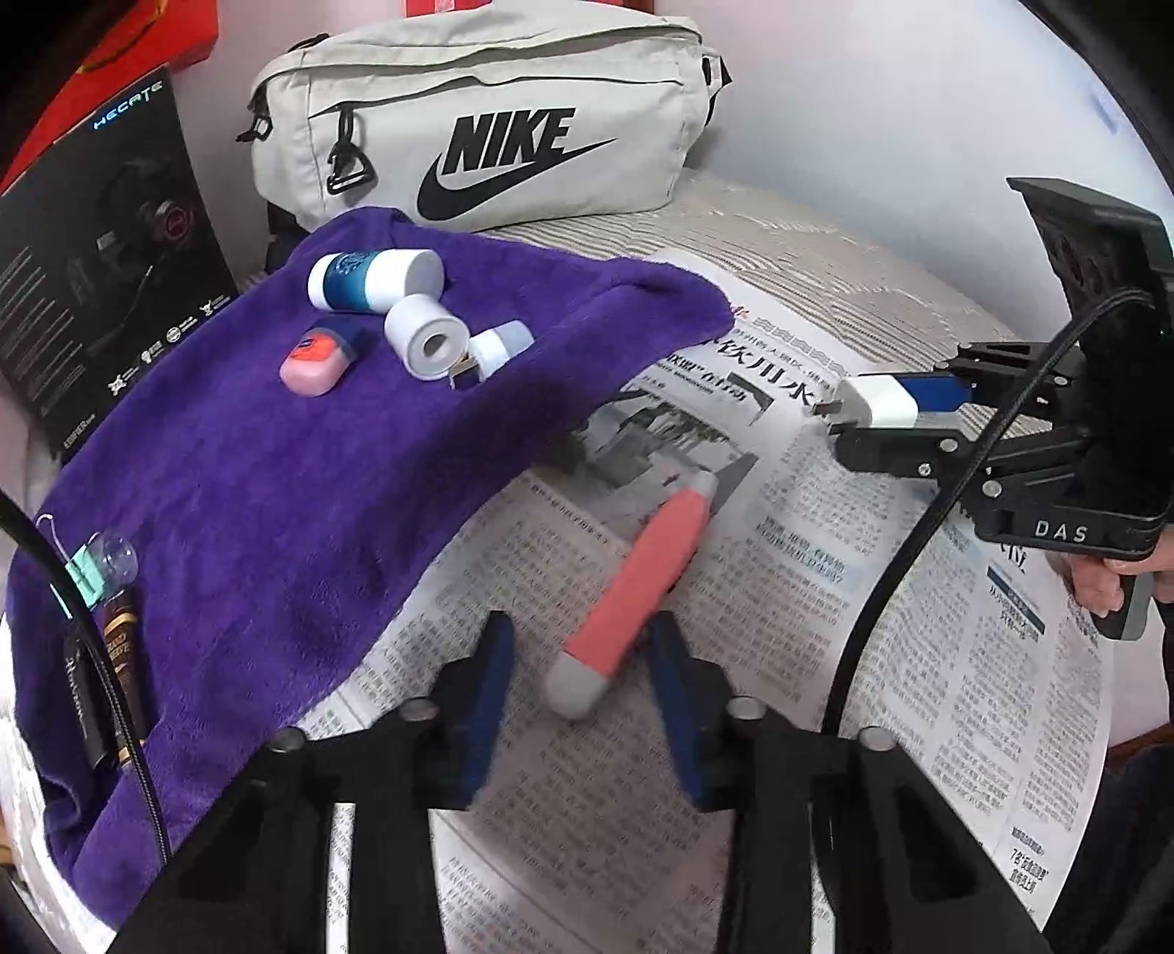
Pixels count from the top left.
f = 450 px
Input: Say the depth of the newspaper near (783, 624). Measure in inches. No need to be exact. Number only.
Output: 5
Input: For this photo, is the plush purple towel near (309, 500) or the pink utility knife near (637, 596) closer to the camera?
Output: pink utility knife
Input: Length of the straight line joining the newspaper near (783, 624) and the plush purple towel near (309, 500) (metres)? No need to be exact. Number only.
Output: 0.17
